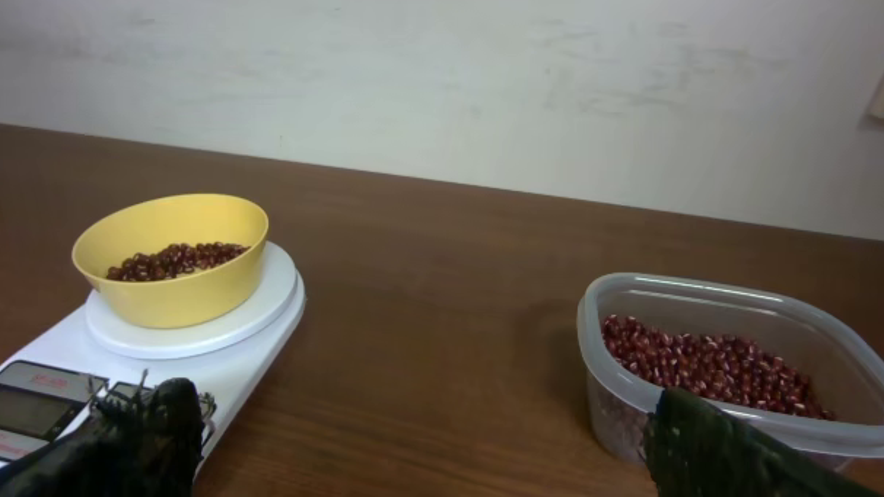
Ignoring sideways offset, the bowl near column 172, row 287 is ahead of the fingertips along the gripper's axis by 168 mm.
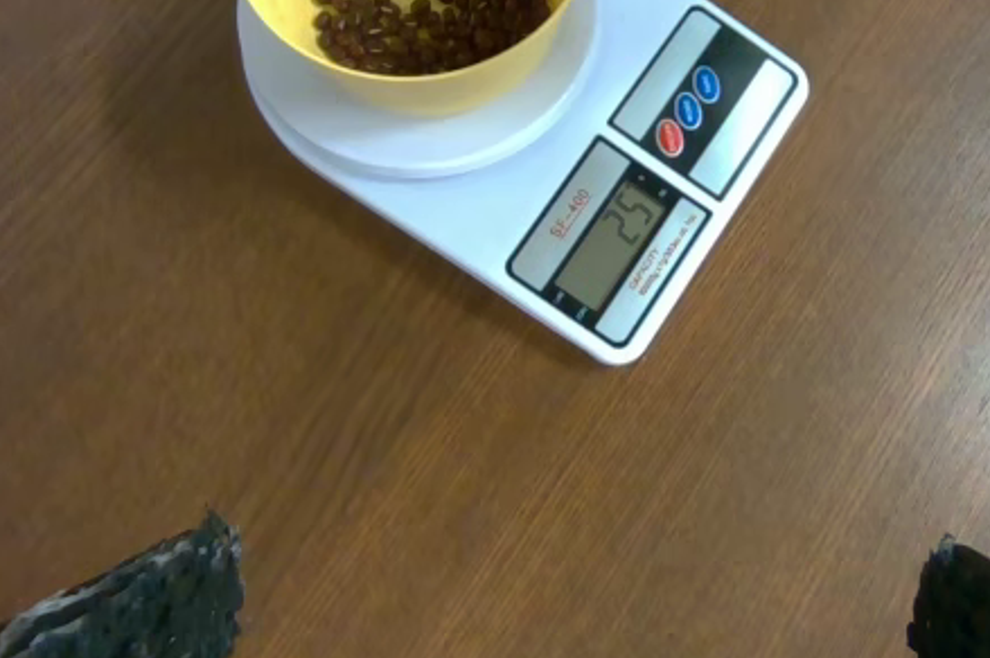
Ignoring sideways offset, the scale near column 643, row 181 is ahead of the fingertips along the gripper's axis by 215 mm.
